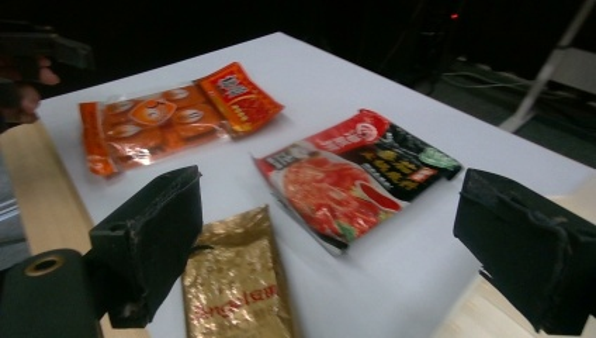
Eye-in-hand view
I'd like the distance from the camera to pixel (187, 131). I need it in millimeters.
406 millimeters
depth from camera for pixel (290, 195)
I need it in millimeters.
302 millimeters
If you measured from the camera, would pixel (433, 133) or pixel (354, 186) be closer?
pixel (354, 186)
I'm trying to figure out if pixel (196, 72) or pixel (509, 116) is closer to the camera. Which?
pixel (196, 72)
